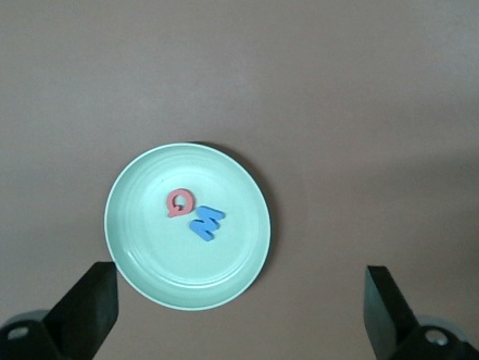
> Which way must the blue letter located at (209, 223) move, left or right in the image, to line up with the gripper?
right
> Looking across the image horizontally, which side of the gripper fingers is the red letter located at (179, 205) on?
left
